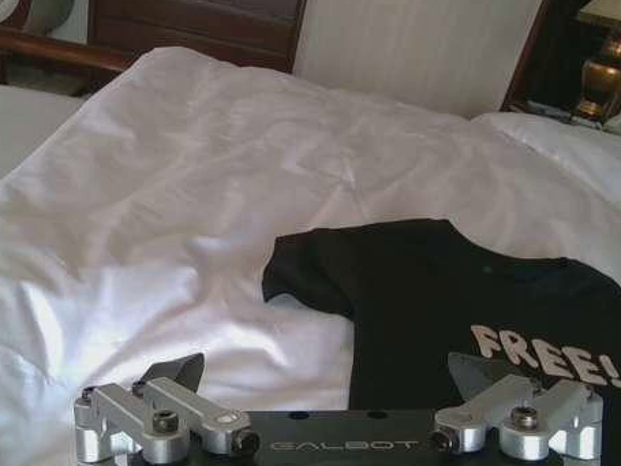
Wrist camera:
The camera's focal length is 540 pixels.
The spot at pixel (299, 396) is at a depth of 44cm.
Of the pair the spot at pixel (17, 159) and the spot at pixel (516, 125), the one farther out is the spot at pixel (516, 125).
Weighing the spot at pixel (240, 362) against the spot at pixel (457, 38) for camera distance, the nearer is the spot at pixel (240, 362).
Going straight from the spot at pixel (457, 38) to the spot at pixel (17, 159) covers 318cm.
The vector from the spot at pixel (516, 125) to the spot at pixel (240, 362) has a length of 150cm.
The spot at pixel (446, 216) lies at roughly 88cm from the camera.
